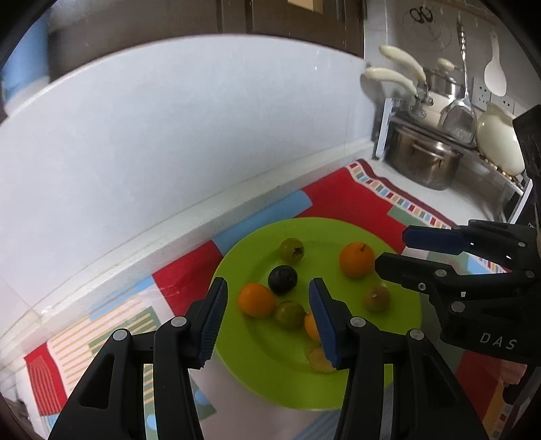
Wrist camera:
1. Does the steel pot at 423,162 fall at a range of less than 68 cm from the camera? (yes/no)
Yes.
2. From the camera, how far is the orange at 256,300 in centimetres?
17.7
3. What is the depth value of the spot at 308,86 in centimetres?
24.1
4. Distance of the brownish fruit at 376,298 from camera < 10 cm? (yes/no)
No.
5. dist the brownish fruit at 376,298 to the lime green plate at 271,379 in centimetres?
12.2
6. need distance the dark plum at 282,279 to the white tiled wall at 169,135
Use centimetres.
17.8
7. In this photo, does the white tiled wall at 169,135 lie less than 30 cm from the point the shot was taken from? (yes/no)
Yes.
